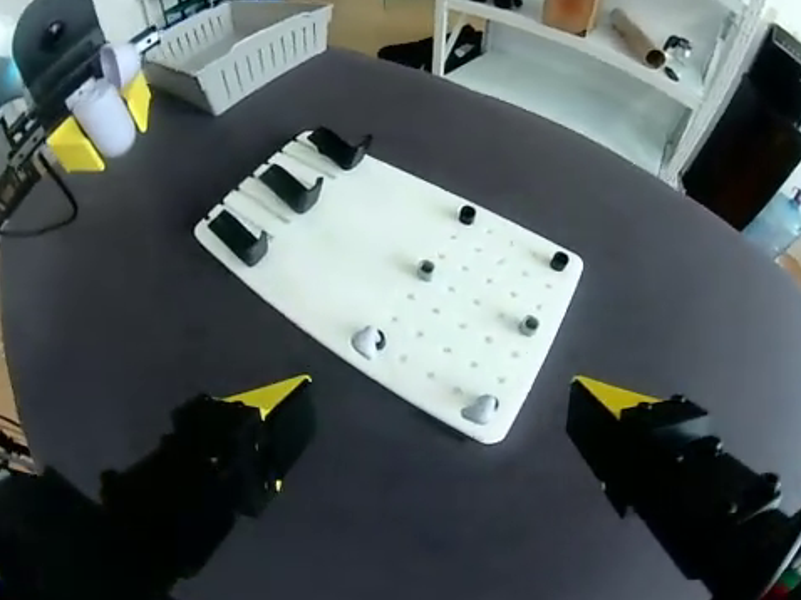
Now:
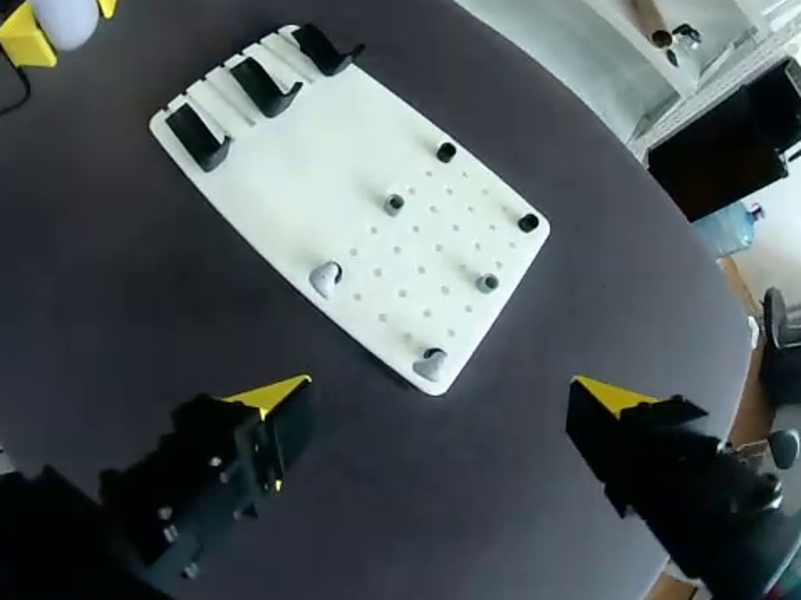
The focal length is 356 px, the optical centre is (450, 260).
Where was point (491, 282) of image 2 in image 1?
[532, 323]
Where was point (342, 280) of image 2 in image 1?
[386, 346]
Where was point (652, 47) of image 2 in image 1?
[650, 70]
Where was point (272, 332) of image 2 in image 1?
[326, 402]
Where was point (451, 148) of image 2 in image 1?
[471, 210]
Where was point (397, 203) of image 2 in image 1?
[429, 268]
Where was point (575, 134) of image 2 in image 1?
[589, 170]
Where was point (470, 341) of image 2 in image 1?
[521, 384]
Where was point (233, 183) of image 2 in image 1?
[276, 273]
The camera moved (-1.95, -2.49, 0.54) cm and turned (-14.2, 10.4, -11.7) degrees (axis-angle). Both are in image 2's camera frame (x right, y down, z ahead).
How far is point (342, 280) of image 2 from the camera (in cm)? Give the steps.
Match in image 1: (386, 346)
Lens distortion: small
With the camera's turn undone = (386, 346) rotated by (14.2, -10.4, 11.7) degrees = (311, 237)
Parallax in y = 237 - 280 = -43 px
Pixels from centre = 237 - 260 = -23 px
Depth = (focal length * move down - pixels from centre * move ahead) / parallax = (356 * (-2.49) - (-23) * 0.54) / (-43) = (-886.44 - (-12.42)) / (-43) = -874.02 / (-43) = 20.3 cm
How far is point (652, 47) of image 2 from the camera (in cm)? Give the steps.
Match in image 1: (650, 70)
Lens distortion: too large to triangulate
Depth ~ 89.6 cm
